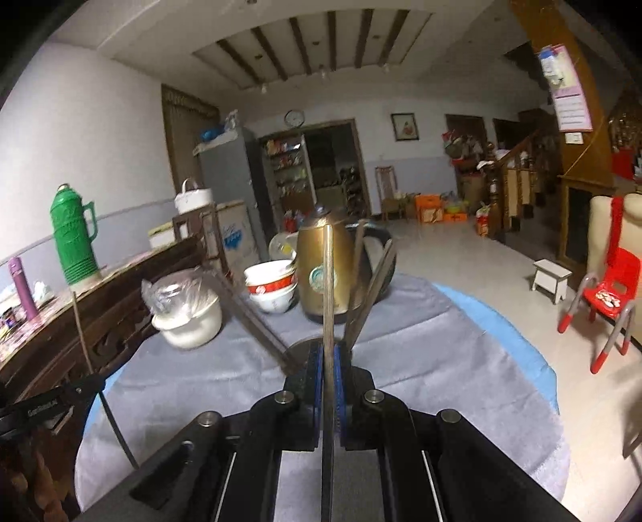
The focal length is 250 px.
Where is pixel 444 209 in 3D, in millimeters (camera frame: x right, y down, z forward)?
(2027, -1242, 3703)

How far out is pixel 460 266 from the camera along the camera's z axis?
2027 mm

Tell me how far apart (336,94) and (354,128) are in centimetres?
76.9

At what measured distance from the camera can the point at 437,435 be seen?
0.203 feet

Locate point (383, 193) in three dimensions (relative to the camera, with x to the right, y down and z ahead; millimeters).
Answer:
(1069, -1646, 4231)

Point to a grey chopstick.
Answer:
[329,281]

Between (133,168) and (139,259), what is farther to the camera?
(133,168)

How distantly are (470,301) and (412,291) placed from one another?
0.14 m

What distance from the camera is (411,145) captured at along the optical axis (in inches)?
152.86

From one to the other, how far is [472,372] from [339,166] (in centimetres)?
481.4

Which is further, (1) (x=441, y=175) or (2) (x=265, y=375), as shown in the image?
(1) (x=441, y=175)

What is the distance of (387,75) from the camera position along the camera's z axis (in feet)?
10.48

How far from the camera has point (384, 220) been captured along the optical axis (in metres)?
4.32

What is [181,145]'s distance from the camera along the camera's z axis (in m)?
2.18

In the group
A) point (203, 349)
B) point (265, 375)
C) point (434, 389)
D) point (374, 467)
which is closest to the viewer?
point (374, 467)

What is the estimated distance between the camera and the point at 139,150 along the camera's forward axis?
1.49 metres

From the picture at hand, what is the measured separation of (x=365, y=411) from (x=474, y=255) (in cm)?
260.7

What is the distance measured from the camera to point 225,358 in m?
0.44
